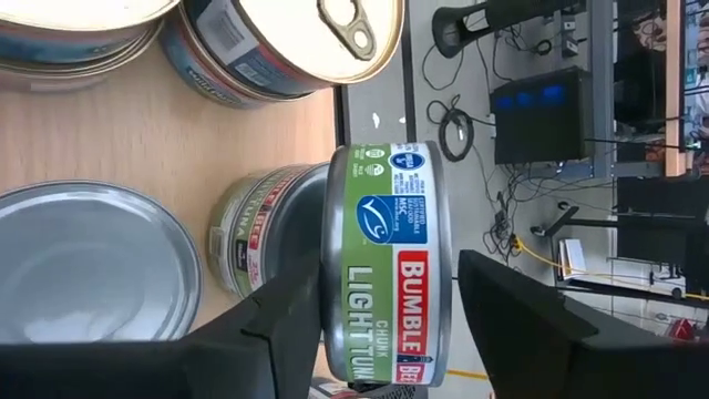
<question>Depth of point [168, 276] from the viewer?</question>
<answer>14.8 centimetres.</answer>
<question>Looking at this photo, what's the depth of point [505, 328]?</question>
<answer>7.8 centimetres.</answer>
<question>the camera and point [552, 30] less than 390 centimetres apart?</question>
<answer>Yes.</answer>
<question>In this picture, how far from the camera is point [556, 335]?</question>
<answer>6.2 centimetres.</answer>
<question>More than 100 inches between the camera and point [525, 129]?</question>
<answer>No.</answer>
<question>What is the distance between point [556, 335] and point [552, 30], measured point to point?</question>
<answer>283.4 centimetres.</answer>
